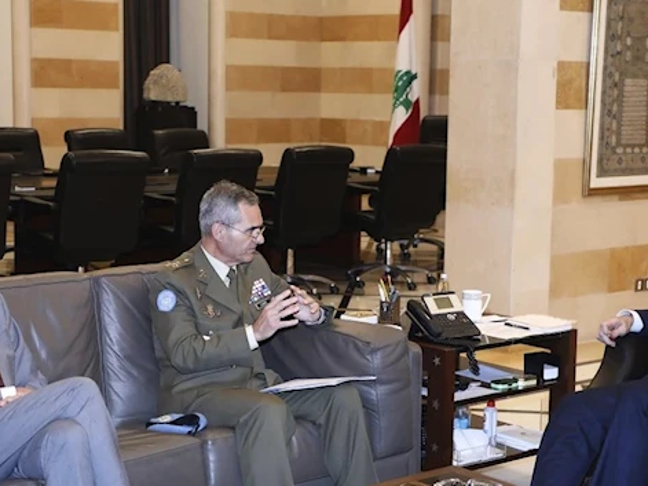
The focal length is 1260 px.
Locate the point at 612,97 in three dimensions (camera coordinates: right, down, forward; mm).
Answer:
(1669, -843, 7281)

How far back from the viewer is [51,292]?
429 centimetres

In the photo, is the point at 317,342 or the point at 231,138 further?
the point at 231,138

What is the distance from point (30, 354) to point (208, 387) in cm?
64

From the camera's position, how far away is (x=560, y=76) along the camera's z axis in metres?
7.06

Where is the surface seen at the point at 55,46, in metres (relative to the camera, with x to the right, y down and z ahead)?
(-2.44, -1.79, 11.57)

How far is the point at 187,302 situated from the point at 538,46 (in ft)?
10.8

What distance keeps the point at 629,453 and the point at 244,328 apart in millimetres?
1347

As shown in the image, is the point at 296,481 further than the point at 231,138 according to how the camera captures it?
No

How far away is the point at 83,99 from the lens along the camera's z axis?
38.8 ft

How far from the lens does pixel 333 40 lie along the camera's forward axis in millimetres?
13250

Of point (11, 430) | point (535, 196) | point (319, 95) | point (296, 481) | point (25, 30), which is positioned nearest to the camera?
point (11, 430)

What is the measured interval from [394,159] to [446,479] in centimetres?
518

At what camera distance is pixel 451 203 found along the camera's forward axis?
7344 mm

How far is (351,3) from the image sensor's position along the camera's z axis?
12950 millimetres

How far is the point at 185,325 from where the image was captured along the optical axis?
14.1 feet

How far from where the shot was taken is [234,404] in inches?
164

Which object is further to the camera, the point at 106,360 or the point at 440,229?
the point at 440,229

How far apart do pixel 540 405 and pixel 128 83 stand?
7.34 metres

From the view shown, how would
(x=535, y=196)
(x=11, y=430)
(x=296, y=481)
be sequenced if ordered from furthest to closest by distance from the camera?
(x=535, y=196) → (x=296, y=481) → (x=11, y=430)

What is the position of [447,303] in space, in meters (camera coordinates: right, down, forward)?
(0.48, 0.23, 4.89)

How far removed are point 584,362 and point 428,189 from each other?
230 centimetres

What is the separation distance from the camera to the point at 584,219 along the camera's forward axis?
24.1ft
